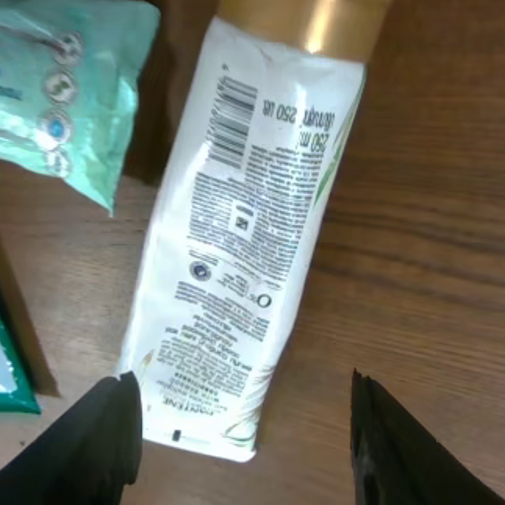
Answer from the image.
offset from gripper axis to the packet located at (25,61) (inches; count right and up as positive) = (-3.2, 1.8)
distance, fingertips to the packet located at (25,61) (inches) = 6.3
